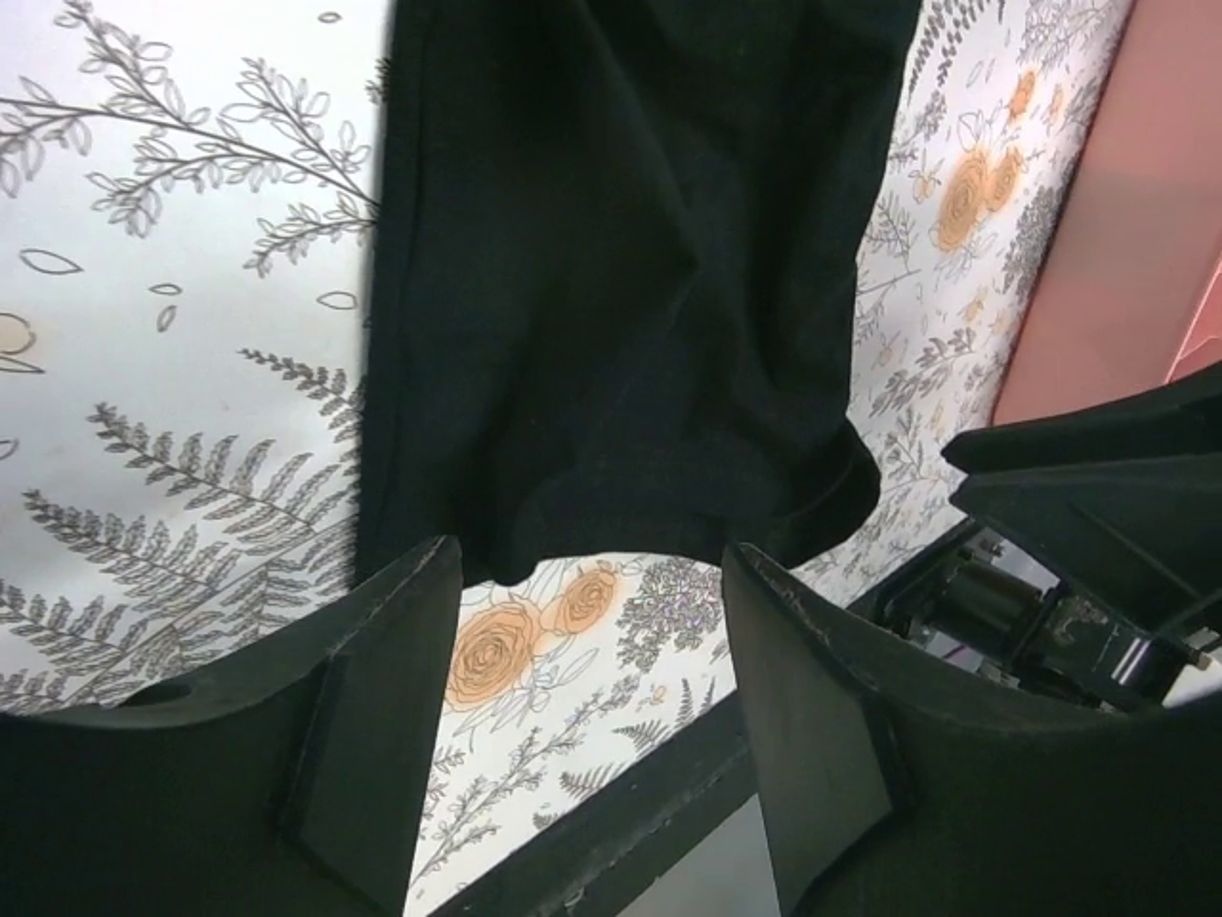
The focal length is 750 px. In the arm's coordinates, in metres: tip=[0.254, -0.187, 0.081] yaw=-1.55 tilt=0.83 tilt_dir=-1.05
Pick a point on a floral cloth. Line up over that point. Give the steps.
Floral cloth: at (188, 201)
Spot straight below the gripper: (425, 451)
Offset right in the image: about -0.040 m
Offset up in the image: about 0.065 m
Image right, in the arm's axes = (cos(yaw), sin(yaw)) = (cos(-1.55), sin(-1.55)) = (0.021, -1.000)
Image up, in the arm's axes = (-sin(yaw), cos(yaw)) = (1.000, 0.021)
Move = offset right * image right + offset up * image up = -0.040 * (0.021, -1.000) + 0.065 * (1.000, 0.021) = (0.064, 0.041) m
Target = tip + move = (0.254, -0.187) + (0.064, 0.041) = (0.318, -0.146) m
Length of the move = sqrt(0.064^2 + 0.041^2) = 0.076 m
Lined up already (within 0.02 m)? 0.076 >= 0.02, so no
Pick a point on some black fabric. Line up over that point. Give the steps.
Black fabric: at (631, 186)
Spot straight below the gripper: (425, 451)
Offset right in the image: about 0.045 m
Offset up in the image: about 0.061 m
Image right, in the arm's axes = (cos(yaw), sin(yaw)) = (cos(-1.55), sin(-1.55)) = (0.021, -1.000)
Image up, in the arm's axes = (-sin(yaw), cos(yaw)) = (1.000, 0.021)
Move = offset right * image right + offset up * image up = 0.045 * (0.021, -1.000) + 0.061 * (1.000, 0.021) = (0.062, -0.044) m
Target = tip + move = (0.254, -0.187) + (0.062, -0.044) = (0.316, -0.231) m
Length of the move = sqrt(0.062^2 + (-0.044)^2) = 0.076 m
Lined up already (within 0.02 m)? 0.076 >= 0.02, so no
